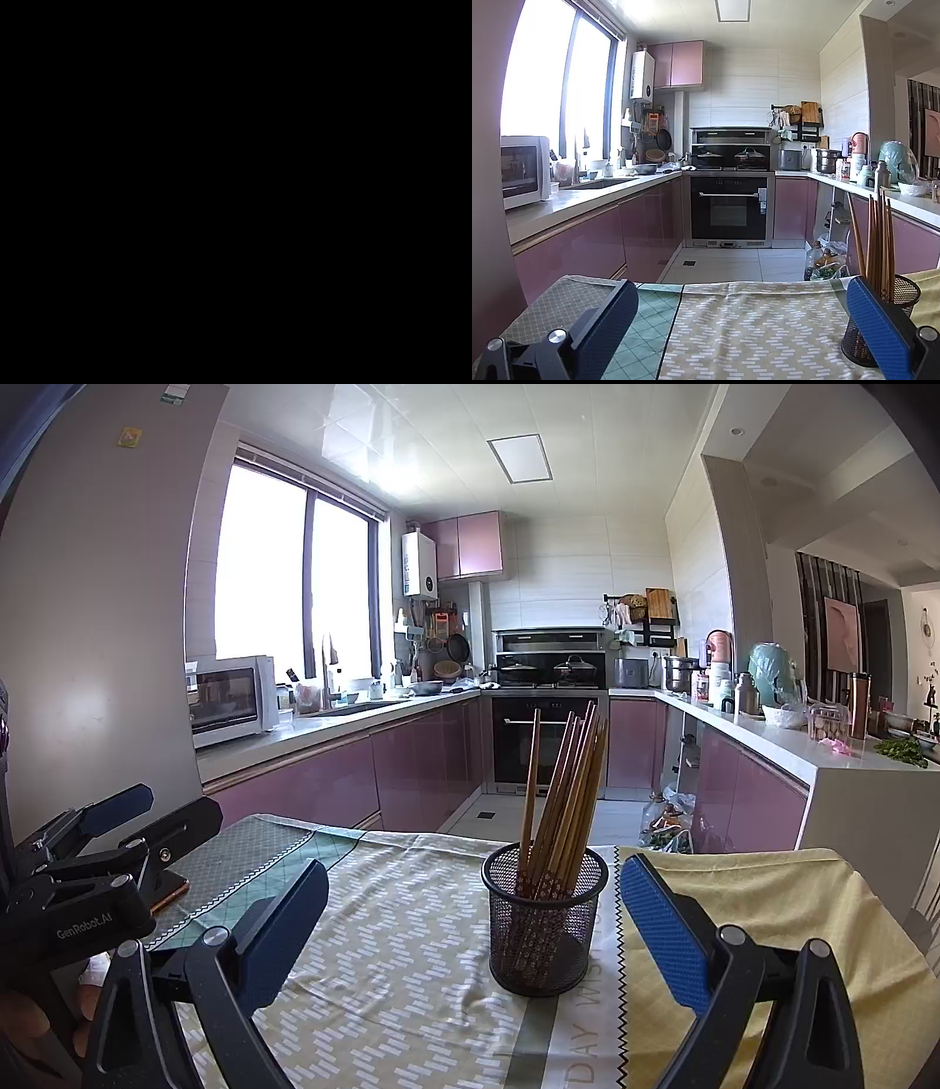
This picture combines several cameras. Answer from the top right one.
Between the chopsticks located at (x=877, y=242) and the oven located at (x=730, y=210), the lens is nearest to the chopsticks.
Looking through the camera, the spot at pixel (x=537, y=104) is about 138.6 cm away.
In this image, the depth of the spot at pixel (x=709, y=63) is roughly 295.2 cm.
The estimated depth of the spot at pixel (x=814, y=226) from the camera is 225.5 cm.
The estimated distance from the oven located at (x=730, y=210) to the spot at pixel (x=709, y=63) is 181.1 cm.
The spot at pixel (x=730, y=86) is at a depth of 296.5 cm.
